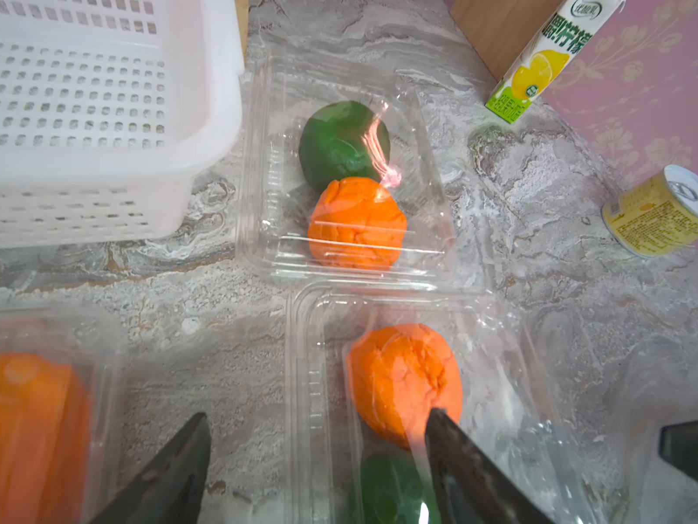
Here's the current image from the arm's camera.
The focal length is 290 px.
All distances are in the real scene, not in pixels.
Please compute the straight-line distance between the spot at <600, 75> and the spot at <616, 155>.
11.7 centimeters

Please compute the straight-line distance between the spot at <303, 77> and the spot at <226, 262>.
22.9 centimeters

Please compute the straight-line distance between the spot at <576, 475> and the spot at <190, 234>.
31.2 centimeters

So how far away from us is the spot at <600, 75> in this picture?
48.6 centimeters

